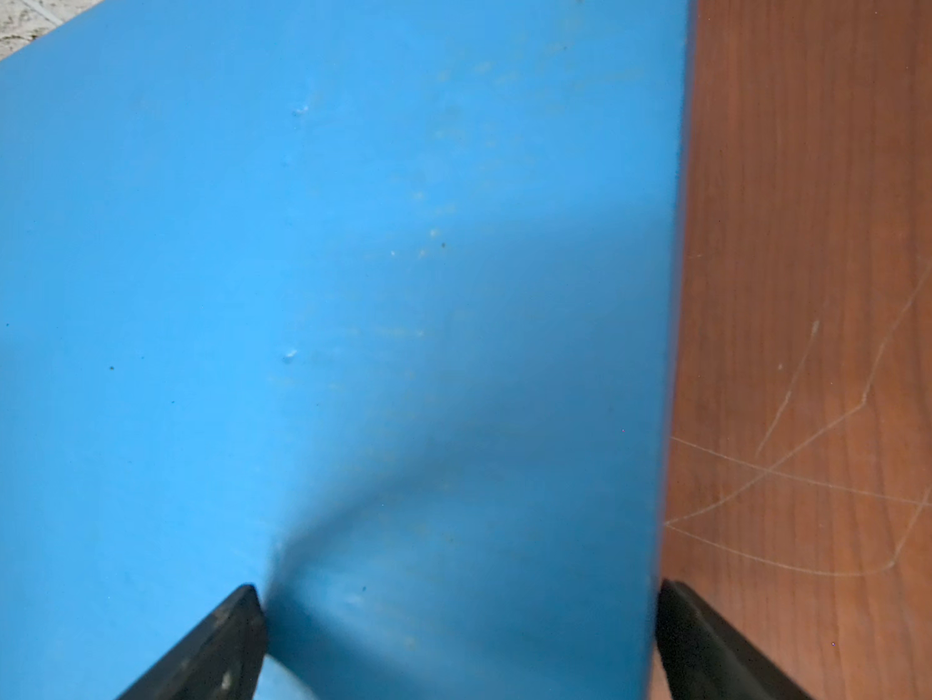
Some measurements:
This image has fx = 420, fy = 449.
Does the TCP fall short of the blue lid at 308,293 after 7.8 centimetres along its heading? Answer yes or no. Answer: no
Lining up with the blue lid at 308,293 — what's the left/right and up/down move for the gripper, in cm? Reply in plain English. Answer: 3.9 centimetres to the left and 5.9 centimetres up in the gripper's frame.
